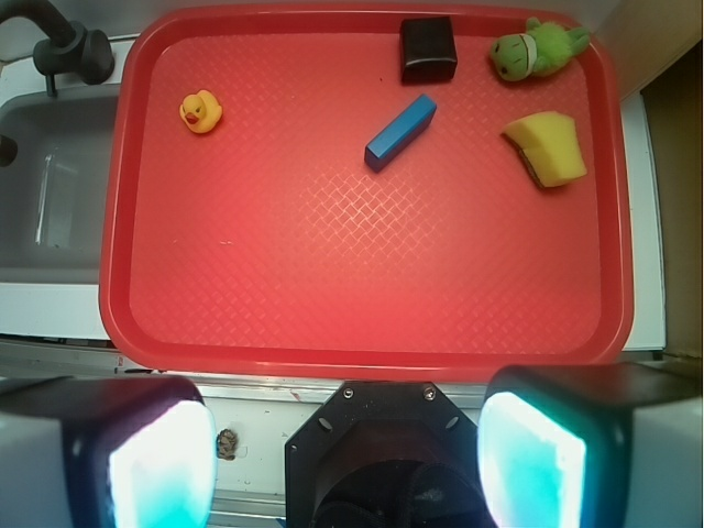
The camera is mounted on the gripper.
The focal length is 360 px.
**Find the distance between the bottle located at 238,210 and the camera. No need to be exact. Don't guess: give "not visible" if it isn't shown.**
not visible

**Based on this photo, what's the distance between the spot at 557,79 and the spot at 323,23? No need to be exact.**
20 cm.

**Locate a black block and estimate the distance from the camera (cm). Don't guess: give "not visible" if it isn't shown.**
428,47, 27 cm

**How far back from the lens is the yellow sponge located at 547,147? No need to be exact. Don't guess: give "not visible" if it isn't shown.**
26 cm.

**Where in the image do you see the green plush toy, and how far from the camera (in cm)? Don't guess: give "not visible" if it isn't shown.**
536,50, 26 cm

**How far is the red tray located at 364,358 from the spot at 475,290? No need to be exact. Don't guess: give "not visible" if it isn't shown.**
10 cm.

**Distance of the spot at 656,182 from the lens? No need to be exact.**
29 cm.

